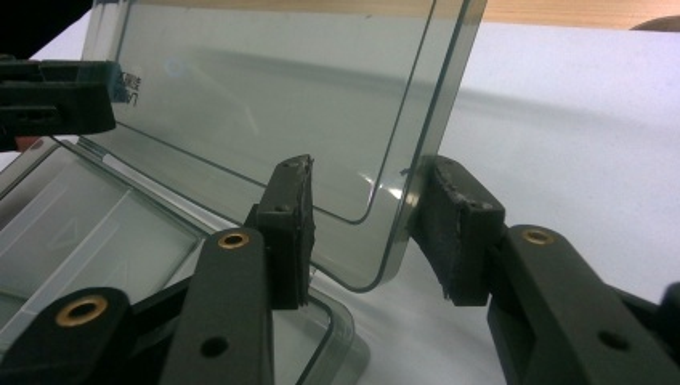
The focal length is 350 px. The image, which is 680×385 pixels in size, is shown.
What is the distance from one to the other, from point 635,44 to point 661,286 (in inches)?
4.08

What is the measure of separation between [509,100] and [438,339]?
4.04 inches

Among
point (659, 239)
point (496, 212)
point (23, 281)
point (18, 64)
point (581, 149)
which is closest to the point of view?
point (496, 212)

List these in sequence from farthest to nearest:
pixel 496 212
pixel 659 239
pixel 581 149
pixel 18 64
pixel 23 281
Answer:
pixel 18 64 > pixel 23 281 > pixel 581 149 > pixel 659 239 > pixel 496 212

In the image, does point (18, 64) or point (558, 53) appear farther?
point (18, 64)

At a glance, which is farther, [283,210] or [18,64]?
[18,64]

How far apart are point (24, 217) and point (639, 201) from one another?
0.752 feet

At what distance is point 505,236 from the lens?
72 millimetres

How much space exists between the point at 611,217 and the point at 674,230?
1.5 centimetres

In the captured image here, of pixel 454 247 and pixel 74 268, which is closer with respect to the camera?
pixel 454 247

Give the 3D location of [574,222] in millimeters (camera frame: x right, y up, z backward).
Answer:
(77, -10, -113)

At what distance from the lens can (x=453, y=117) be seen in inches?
6.00

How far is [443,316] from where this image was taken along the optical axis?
11.2 cm

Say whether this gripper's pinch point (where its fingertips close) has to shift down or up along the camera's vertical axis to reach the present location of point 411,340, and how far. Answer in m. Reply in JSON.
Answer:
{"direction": "down", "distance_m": 0.041}

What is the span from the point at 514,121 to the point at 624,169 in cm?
4.1

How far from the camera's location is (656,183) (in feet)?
0.364

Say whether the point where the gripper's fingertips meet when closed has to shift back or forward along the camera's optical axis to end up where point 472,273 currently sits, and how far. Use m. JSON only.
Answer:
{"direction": "back", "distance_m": 0.037}

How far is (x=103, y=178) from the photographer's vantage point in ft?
0.537

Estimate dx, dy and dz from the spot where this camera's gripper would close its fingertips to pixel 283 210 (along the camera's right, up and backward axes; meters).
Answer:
(-0.021, 0.003, 0.038)

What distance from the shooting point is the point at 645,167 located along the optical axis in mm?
115

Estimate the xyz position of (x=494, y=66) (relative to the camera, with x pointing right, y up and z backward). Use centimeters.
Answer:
(7.2, 5.8, -16.1)

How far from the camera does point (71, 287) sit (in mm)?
122

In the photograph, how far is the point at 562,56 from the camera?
0.151 m

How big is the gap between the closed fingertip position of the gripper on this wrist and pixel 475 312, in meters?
0.046

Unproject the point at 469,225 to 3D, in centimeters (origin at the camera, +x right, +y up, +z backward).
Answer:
(2.7, -0.7, -7.3)

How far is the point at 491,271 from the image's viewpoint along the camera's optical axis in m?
0.073

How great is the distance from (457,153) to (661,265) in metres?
0.071
